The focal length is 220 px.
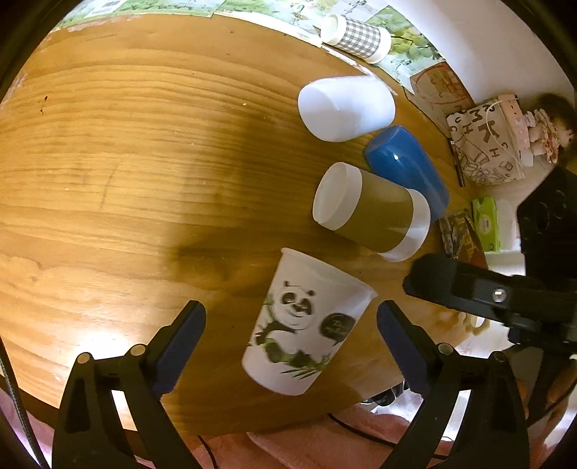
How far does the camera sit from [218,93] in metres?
0.152

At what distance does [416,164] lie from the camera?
7.11 inches

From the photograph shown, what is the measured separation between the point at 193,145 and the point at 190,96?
49 millimetres

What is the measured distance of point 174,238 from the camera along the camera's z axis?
136 millimetres

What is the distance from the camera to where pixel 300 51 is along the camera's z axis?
0.194 meters

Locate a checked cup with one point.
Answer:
(355, 34)

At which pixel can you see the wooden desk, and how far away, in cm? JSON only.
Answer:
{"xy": [126, 162], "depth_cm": 12.0}

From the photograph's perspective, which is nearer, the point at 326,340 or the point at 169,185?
the point at 326,340

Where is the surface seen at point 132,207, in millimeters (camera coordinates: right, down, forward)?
(-107, -23, 123)

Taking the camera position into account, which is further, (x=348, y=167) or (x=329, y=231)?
(x=329, y=231)

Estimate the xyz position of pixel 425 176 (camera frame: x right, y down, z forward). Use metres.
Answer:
(0.137, -0.065, 0.185)

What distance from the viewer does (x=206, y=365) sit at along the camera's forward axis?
0.139 meters

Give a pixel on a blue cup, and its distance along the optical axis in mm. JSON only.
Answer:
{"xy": [407, 169], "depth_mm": 181}

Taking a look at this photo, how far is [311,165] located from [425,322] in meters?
0.274

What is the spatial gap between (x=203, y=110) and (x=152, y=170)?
0.064 meters

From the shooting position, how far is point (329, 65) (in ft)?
0.694

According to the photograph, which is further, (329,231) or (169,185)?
(329,231)

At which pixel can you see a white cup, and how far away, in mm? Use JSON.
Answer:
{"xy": [343, 108], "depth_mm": 150}

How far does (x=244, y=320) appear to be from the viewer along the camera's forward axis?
0.155 metres

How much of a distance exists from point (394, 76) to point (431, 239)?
0.963ft

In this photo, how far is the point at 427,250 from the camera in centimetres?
26.8

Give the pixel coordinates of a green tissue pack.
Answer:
(486, 224)

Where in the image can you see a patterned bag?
[483, 144]
